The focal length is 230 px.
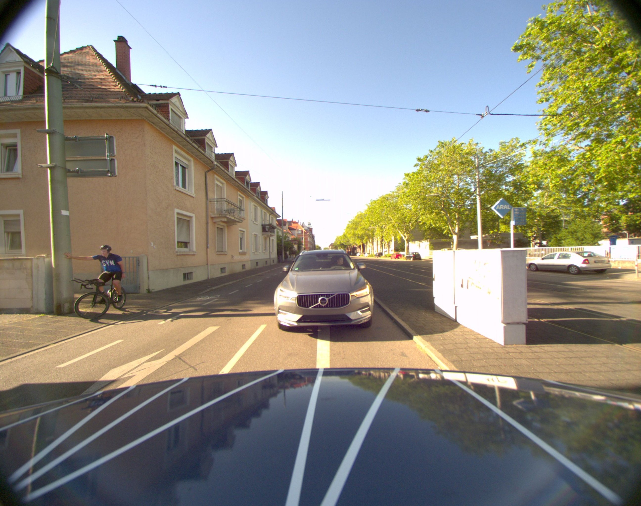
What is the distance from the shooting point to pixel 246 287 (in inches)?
463

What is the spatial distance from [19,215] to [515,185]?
37.0m

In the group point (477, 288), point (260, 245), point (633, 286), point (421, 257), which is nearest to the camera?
point (477, 288)

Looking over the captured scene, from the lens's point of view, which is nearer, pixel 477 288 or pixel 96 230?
pixel 477 288

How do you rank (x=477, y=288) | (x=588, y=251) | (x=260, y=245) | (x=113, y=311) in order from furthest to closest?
(x=260, y=245), (x=588, y=251), (x=113, y=311), (x=477, y=288)

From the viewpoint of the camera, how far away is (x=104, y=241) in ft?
30.3

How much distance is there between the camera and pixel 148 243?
9.35 meters

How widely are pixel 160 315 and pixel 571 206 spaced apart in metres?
58.1

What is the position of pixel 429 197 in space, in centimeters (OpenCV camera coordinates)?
(1315, -701, 2735)

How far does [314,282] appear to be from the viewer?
15.2ft

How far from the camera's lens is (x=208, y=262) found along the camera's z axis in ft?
45.9

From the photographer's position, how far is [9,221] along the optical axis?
9.42m

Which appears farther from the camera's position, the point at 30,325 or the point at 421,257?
the point at 421,257

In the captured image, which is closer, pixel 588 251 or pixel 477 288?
pixel 477 288

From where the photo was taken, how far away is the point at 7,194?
9.21 m

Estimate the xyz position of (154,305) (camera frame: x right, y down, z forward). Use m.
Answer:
(-5.93, 1.75, 7.96)

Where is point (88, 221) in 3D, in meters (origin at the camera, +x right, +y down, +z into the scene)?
(-9.57, -1.40, 9.22)

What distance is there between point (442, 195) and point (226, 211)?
25.2 meters

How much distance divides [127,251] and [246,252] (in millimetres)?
11799

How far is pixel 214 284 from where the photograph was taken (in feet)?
41.1

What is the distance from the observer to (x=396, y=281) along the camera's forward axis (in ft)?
38.2

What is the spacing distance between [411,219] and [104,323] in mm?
41651

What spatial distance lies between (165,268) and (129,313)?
12.9 ft
